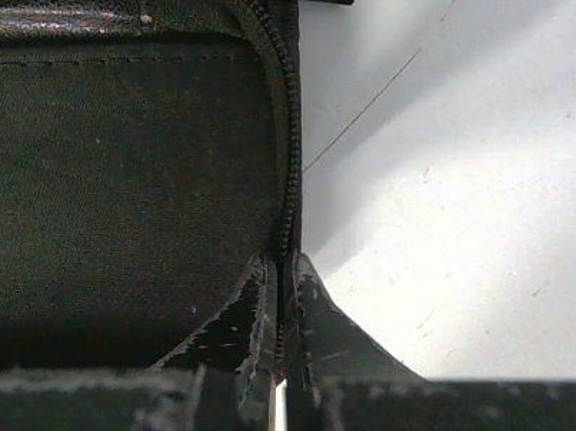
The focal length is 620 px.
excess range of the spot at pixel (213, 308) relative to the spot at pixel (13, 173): 2.2 cm
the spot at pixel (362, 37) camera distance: 14.9 cm
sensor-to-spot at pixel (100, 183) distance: 14.4 cm
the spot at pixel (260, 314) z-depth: 10.2 cm
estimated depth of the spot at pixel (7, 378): 3.5 cm
